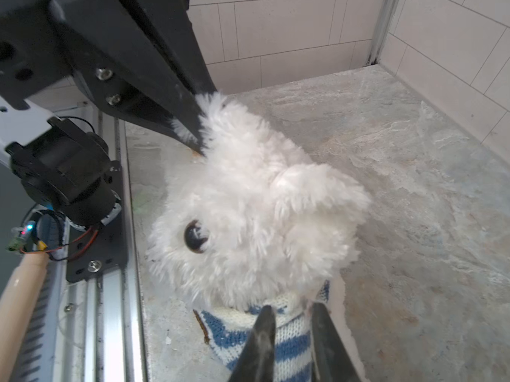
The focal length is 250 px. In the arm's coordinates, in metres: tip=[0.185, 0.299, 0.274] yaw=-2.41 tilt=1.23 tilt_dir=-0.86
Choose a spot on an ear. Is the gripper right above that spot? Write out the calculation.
Ear: pixel (209, 114)
Spot straight below the gripper: below the image
Gap right in the image ≈ -0.036 m
Gap up in the image ≈ 0.070 m
Image right, in the arm's axes = (cos(yaw), sin(yaw)) = (cos(-2.41), sin(-2.41)) = (-0.744, -0.668)
Image up, in the arm's axes = (-sin(yaw), cos(yaw)) = (0.668, -0.744)
Move = gap right × image right + gap up × image up = -0.036 × (-0.744, -0.668) + 0.070 × (0.668, -0.744) = (0.074, -0.028) m
Goal = tip + move = (0.185, 0.299) + (0.074, -0.028) = (0.259, 0.271) m
Length of the move = √(0.074² + (-0.028)²) = 0.079 m
Lined up (within 0.02 m)? 0.079 ≥ 0.02, so no
